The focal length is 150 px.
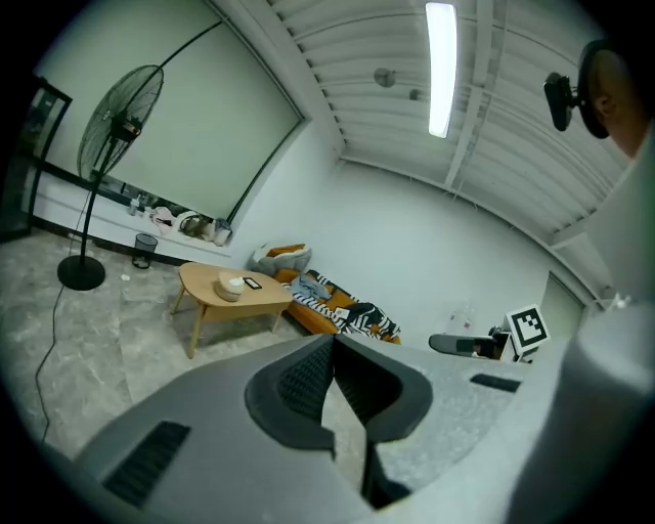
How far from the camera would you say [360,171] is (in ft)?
8.178

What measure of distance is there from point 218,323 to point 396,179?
297.7 cm

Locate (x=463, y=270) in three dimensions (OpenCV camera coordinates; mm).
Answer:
(1749, 143, 1666)

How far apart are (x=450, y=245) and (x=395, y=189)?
1.170 metres

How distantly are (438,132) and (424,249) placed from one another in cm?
140.7

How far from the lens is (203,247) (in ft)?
5.034

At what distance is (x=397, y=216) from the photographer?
2.132 metres

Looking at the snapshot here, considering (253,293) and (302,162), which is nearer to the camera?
(253,293)

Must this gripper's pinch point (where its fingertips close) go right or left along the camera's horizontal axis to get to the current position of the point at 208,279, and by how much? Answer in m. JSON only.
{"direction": "left", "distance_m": 0.798}

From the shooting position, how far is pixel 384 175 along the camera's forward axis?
2322 mm

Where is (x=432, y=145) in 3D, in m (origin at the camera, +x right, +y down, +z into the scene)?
(1.323, -1.479, 1.513)

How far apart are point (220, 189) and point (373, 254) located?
2212 mm

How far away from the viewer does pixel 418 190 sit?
2079 mm

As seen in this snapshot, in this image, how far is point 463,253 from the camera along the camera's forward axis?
1.704m

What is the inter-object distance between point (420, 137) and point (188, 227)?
2.964 meters

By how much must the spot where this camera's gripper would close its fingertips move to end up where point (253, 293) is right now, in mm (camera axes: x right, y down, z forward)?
(-587, 199, 974)

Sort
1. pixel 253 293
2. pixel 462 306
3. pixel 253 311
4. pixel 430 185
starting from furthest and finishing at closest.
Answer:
pixel 430 185 > pixel 462 306 > pixel 253 293 > pixel 253 311

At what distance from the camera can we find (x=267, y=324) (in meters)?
1.539

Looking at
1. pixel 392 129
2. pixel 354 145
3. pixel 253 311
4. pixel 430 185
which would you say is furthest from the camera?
pixel 354 145

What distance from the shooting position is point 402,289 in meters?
1.929

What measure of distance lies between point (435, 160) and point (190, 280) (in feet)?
9.512

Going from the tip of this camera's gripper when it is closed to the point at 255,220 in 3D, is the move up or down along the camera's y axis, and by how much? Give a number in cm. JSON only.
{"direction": "up", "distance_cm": 59.6}

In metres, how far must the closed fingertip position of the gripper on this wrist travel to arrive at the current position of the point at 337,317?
1.730

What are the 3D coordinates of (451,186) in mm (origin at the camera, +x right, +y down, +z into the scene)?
(1742, -1050, 1756)

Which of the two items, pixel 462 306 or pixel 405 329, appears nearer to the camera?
pixel 462 306

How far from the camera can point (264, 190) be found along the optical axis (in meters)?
1.862

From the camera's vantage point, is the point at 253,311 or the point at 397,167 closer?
the point at 253,311
